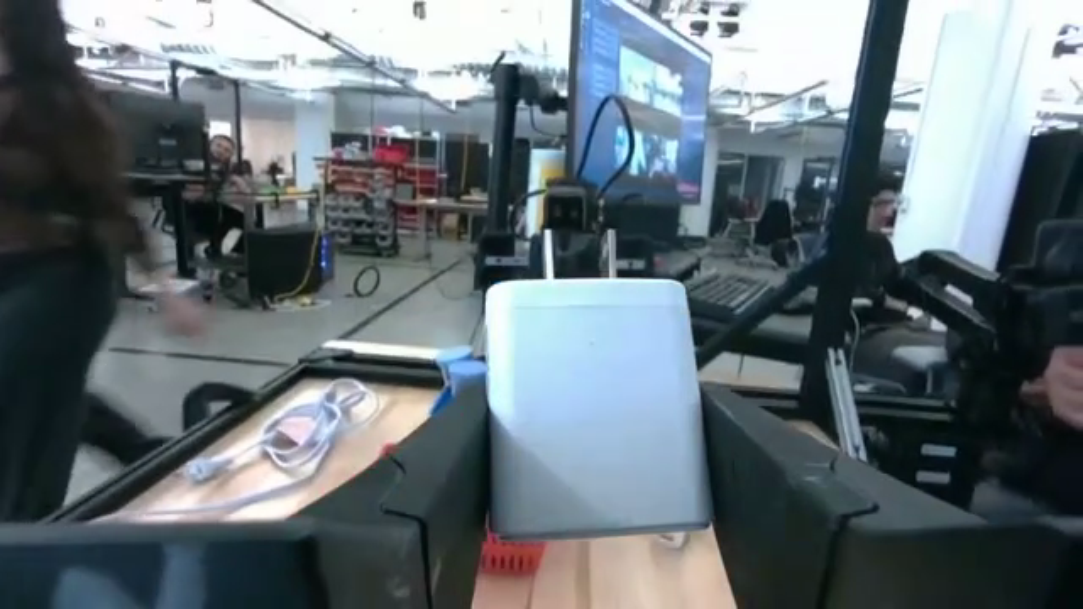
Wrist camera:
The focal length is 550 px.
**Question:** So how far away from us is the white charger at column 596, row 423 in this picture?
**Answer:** Roughly 9.0 cm.

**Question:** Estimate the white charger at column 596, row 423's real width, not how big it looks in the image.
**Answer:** My estimate is 3.5 cm.

